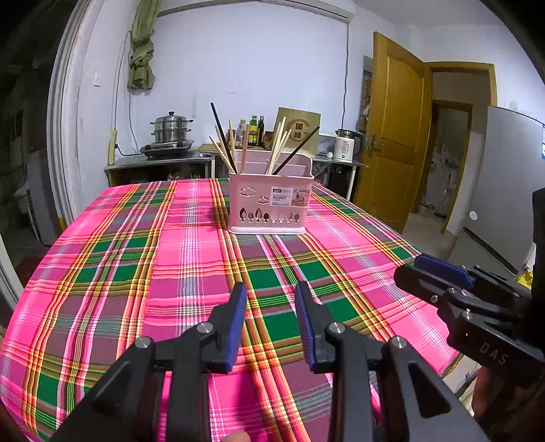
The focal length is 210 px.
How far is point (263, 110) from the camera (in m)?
1.501
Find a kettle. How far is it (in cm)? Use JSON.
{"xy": [345, 149], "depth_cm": 133.1}
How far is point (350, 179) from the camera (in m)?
1.464
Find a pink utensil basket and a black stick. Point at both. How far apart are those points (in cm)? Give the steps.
Pink utensil basket: at (265, 203), depth: about 35.9 cm
Black stick: at (282, 166), depth: about 34.1 cm
Gap across the image: about 6.8 cm
Depth gap = 35.9 - 34.1 = 1.8 cm
Distance = sqrt(gap across the image^2 + depth gap^2) = sqrt(6.8^2 + 1.8^2) = 7.0 cm
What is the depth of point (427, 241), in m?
2.008
